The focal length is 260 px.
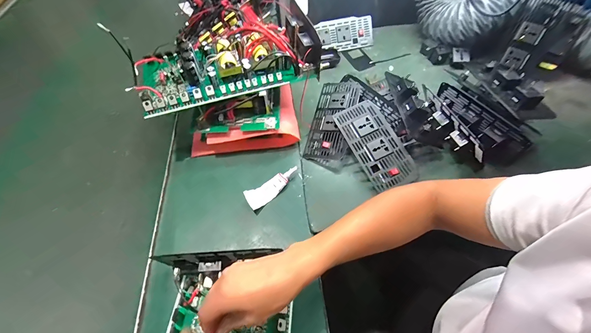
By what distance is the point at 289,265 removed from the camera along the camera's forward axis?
315 mm

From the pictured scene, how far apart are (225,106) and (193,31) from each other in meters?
0.45

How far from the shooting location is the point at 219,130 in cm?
53.2

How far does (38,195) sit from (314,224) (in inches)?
26.13

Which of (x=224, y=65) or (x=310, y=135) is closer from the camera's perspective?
(x=224, y=65)

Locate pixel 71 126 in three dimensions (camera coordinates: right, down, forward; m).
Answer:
(-0.588, -0.104, 0.680)

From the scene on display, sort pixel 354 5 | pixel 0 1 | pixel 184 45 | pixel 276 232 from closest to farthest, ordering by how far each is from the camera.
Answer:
pixel 276 232
pixel 184 45
pixel 354 5
pixel 0 1

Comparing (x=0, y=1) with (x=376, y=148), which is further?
(x=0, y=1)

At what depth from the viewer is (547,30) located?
1.914 ft

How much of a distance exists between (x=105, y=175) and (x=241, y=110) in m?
0.46

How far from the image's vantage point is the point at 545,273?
0.23m

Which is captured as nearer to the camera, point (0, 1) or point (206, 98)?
point (206, 98)

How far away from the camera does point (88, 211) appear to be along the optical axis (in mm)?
675

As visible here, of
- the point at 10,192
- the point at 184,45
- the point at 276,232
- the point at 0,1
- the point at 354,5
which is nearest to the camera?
the point at 276,232

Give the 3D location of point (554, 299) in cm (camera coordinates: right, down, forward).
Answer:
(22.2, 11.4, 22.3)

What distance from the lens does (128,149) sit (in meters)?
0.73

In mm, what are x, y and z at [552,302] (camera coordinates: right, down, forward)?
(221, 116, 223)

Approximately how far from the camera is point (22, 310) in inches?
20.61

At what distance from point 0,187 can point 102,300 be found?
0.34 m

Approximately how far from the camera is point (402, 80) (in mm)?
533

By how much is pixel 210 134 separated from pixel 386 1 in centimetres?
60.4

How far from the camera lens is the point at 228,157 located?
1.847ft

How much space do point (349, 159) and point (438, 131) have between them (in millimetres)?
180
